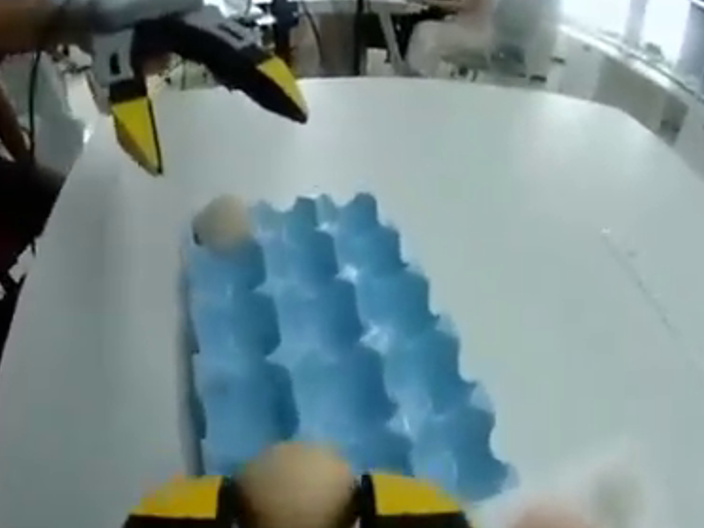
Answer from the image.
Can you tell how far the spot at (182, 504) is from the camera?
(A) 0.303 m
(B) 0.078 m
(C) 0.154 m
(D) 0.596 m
B
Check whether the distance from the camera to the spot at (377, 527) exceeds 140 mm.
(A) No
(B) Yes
A
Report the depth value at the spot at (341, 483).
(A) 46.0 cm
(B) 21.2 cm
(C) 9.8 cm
C
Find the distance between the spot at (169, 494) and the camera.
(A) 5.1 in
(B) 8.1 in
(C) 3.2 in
C
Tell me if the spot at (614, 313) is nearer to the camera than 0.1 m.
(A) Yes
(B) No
B
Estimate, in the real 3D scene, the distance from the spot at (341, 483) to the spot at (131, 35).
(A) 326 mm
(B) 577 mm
A
